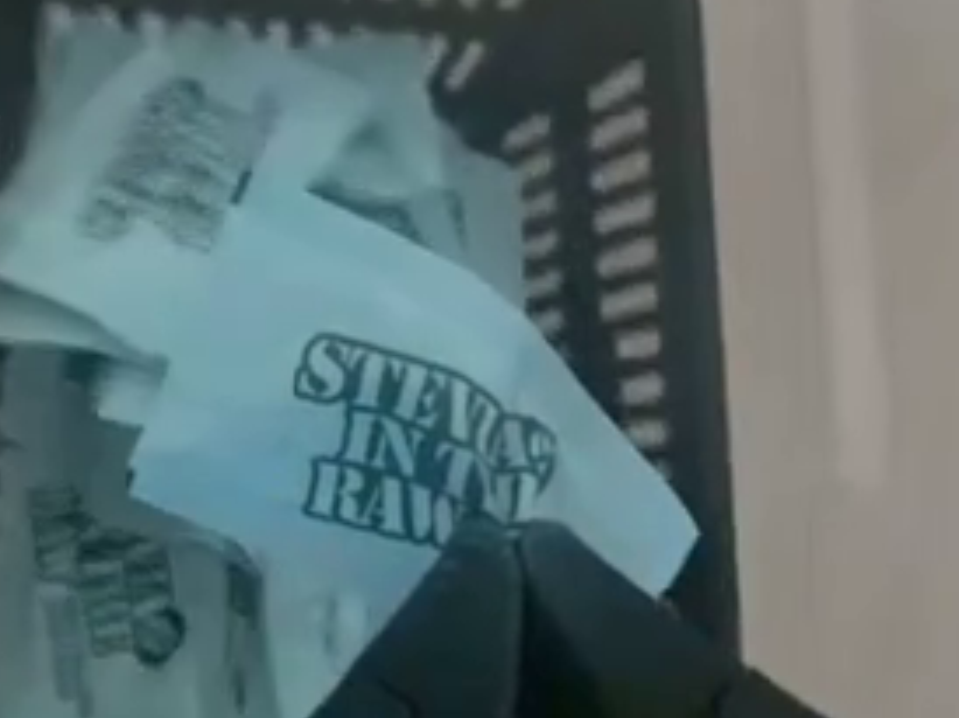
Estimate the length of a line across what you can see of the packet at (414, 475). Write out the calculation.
True size ≈ 4.6 cm
Edge pixels: (358, 592), (500, 299)
Apparent size = sqrt((500 - 358)^2 + (592 - 299)^2) = 326 px
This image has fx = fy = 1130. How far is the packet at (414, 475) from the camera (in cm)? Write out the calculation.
Distance from the camera = focal length * true size / apparent size = 1130 * 4.6 / 326 = 15.9 cm
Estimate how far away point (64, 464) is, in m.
0.16
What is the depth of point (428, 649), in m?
0.08
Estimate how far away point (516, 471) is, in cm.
15.8
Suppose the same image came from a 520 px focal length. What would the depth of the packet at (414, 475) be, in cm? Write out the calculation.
Distance from the camera = focal length * true size / apparent size = 520 * 4.6 / 326 = 7.3 cm
